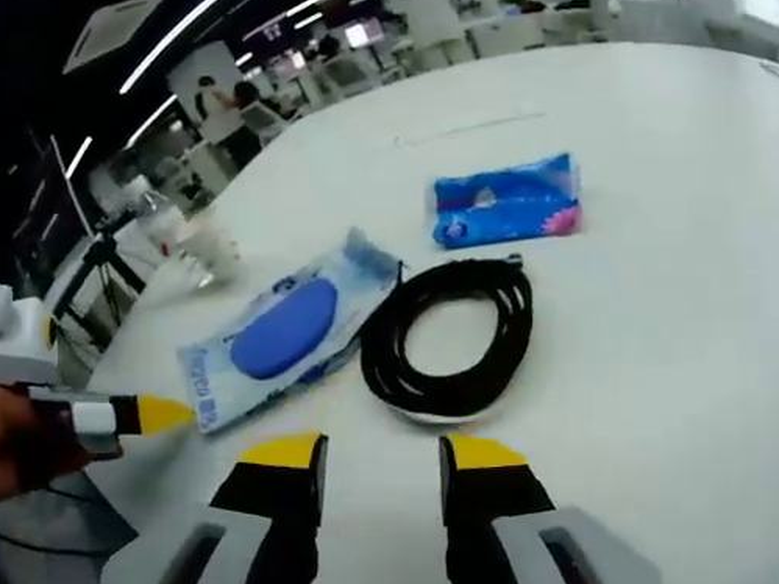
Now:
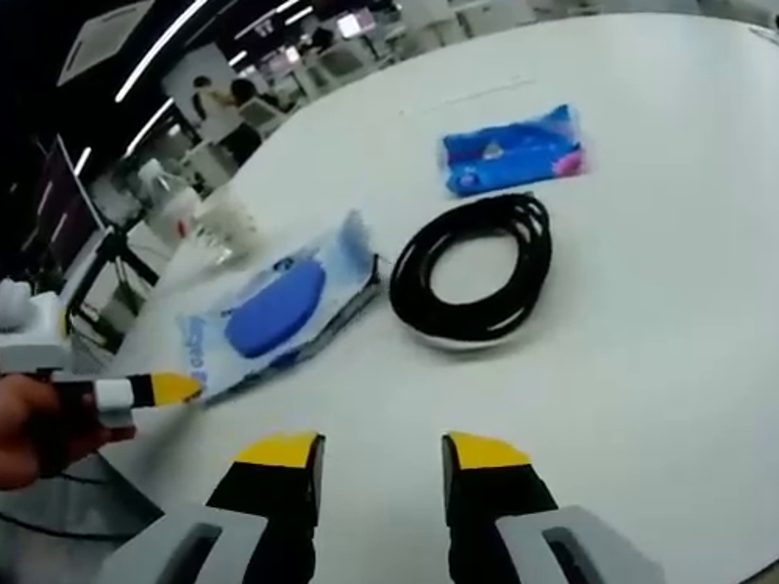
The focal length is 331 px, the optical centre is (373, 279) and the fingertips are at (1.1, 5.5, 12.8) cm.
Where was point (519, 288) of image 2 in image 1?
[495, 363]
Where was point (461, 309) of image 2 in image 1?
[436, 382]
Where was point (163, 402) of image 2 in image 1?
[149, 430]
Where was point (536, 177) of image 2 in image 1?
[527, 234]
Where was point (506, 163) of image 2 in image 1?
[498, 214]
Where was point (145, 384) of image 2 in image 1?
[131, 409]
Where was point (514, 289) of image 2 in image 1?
[490, 365]
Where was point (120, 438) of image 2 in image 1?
[106, 458]
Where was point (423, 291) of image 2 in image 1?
[397, 358]
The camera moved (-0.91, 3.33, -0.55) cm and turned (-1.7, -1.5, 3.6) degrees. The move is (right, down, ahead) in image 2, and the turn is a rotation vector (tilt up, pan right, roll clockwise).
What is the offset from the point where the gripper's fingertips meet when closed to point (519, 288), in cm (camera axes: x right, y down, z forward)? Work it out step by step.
Match in image 1: (495, 363)
Lens distortion: too large to triangulate
Estimated depth ~ 17.2 cm
Right of the camera ~ 8.1 cm
Down from the camera ~ 0.5 cm
From the fingertips = (right, down, depth) - fingertips = (8.1, 0.5, 17.2) - (1.1, 5.5, 12.8) = (7.0, -5.0, 4.4) cm
Is that point where the fingertips would close? no
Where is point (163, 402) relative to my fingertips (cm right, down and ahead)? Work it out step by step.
Match in image 1: (149, 430)
Lens distortion: too large to triangulate
Estimated depth ~ 20.6 cm
Right of the camera ~ -16.3 cm
Down from the camera ~ 9.5 cm
From the fingertips = (right, down, depth) - fingertips = (-16.3, 9.5, 20.6) - (1.1, 5.5, 12.8) = (-17.4, 4.0, 7.8) cm
Is that point where the fingertips would close? no
